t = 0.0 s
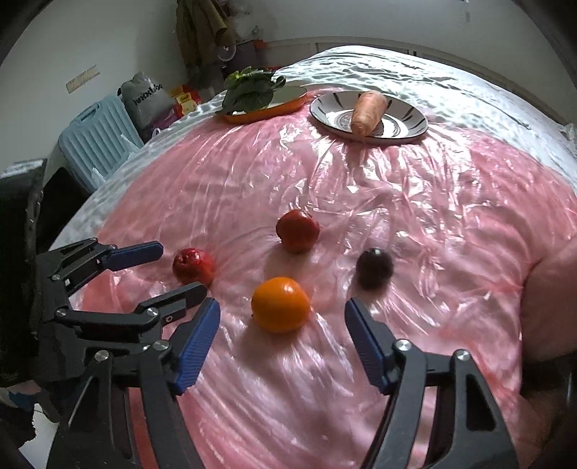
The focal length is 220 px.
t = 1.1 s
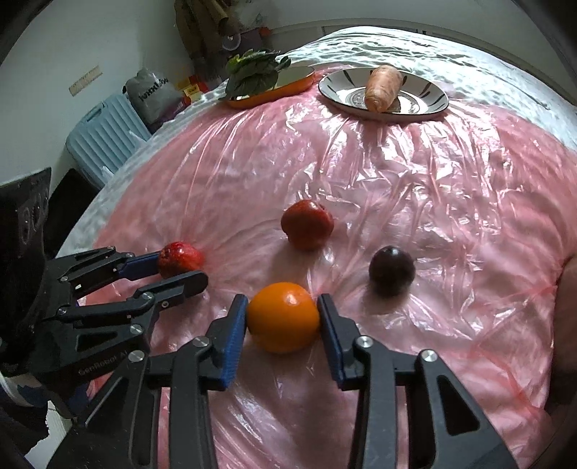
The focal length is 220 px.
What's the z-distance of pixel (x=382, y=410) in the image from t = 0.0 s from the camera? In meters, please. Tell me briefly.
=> About 0.092 m from the camera.
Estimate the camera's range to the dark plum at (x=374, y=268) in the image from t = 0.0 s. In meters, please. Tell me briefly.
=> I'd estimate 0.139 m.
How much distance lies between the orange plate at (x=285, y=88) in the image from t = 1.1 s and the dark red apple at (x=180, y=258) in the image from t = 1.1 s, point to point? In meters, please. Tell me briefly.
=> Close to 0.286 m.
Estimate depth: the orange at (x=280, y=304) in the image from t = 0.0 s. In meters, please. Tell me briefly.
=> It's about 0.132 m away.
